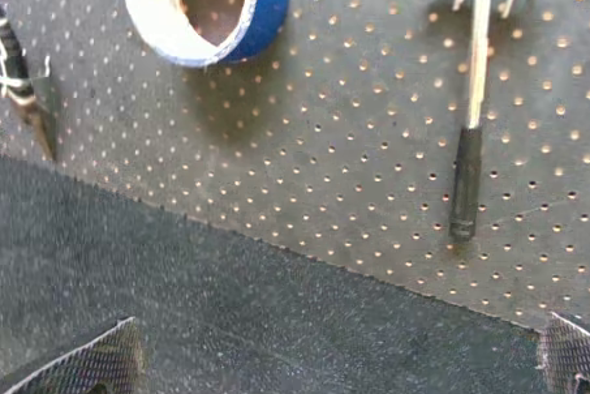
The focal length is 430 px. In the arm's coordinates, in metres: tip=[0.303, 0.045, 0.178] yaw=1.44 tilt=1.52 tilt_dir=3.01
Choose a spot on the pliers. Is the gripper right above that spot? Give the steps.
Pliers: at (5, 56)
Going straight down, the gripper lands: below the image
Gap right in the image: about -0.267 m
Gap up in the image: about 0.265 m
Image right, in the arm's axes = (cos(yaw), sin(yaw)) = (cos(1.44), sin(1.44)) = (0.130, 0.991)
Image up, in the arm's axes = (-sin(yaw), cos(yaw)) = (-0.991, 0.130)
Move = gap right * image right + gap up * image up = -0.267 * (0.130, 0.991) + 0.265 * (-0.991, 0.130) = (-0.297, -0.230) m
Goal = tip + move = (0.303, 0.045) + (-0.297, -0.230) = (0.006, -0.185) m
Distance to move = sqrt((-0.297)^2 + (-0.230)^2) = 0.376 m
Lined up (within 0.02 m)? 0.376 >= 0.02, so no
